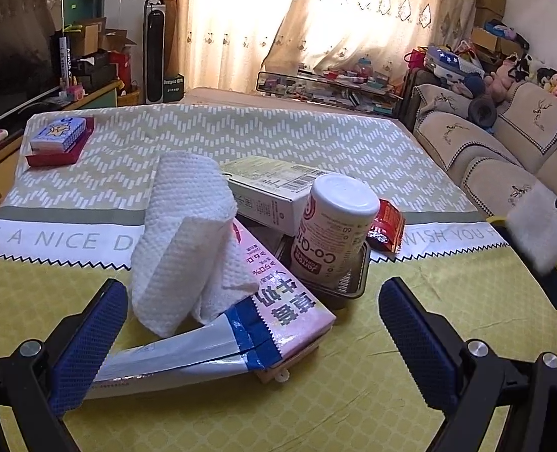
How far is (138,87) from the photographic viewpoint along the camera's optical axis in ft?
7.09

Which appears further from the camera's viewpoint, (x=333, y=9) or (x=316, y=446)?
(x=333, y=9)

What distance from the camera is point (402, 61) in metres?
2.55

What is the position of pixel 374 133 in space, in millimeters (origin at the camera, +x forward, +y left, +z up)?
(509, -171, 159)

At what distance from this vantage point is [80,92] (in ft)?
4.86

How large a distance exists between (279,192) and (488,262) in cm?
27.0

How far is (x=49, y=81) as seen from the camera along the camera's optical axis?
4.568ft

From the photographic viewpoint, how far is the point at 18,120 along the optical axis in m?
1.12

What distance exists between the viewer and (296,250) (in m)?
0.22

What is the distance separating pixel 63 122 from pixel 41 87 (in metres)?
1.65

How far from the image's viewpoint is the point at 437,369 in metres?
0.07

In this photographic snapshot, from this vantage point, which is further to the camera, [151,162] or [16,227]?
[151,162]

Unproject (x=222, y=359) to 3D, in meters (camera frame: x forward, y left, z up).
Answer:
(0.148, 0.027, -0.069)

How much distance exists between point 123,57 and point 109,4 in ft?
1.82

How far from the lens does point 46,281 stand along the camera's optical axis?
194 millimetres

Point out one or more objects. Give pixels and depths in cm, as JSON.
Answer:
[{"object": "pale cardboard box", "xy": [273, 189], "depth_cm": 24.5}, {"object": "red wrapper", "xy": [386, 227], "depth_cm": 29.9}, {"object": "yellow-green patterned cloth", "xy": [253, 446], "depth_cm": 14.5}, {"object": "folded white textured paper towel", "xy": [182, 254], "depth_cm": 16.3}]

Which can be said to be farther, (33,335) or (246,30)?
(246,30)

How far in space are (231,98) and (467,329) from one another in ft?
8.00
